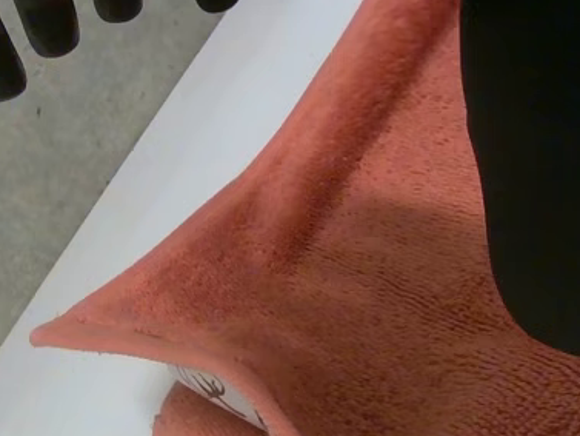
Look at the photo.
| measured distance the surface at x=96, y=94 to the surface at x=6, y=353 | 27.7 centimeters |
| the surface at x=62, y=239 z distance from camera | 61.6 centimeters |
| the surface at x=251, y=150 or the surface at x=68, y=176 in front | the surface at x=251, y=150 |
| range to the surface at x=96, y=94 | 60.9 centimeters |
